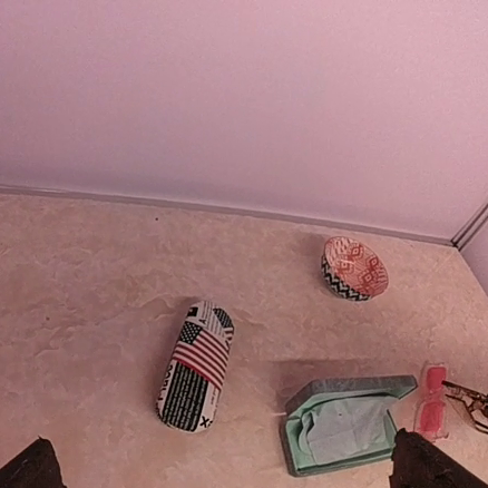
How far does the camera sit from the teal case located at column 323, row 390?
370mm
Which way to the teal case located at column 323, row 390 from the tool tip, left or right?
right
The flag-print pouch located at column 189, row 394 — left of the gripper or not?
yep
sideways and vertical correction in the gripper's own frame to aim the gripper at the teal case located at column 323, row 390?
101mm right / 185mm down
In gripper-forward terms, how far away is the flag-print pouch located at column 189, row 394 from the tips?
219mm
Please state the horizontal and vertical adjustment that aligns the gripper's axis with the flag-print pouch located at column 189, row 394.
32mm left / 190mm down
